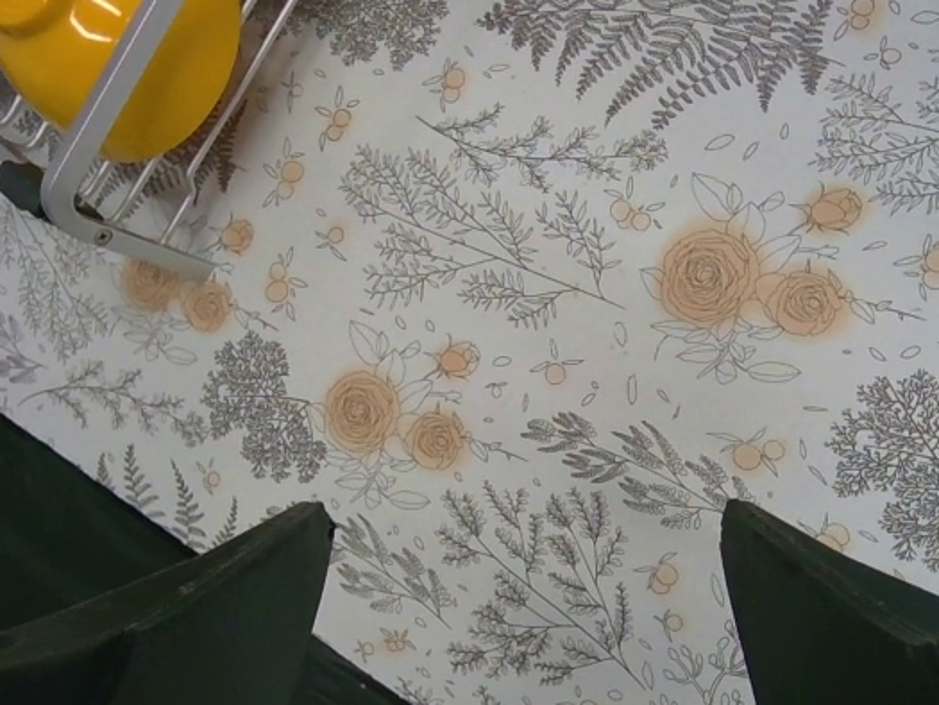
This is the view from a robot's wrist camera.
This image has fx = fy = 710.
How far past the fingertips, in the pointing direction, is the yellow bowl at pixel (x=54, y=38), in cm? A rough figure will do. About 21 cm
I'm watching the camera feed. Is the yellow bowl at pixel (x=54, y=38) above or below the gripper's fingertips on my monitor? Above
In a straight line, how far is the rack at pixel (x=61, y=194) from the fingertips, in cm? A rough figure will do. About 25 cm
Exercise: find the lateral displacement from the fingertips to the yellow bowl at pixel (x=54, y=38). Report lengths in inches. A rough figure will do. 7 in left
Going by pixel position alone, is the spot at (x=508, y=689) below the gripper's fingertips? Yes
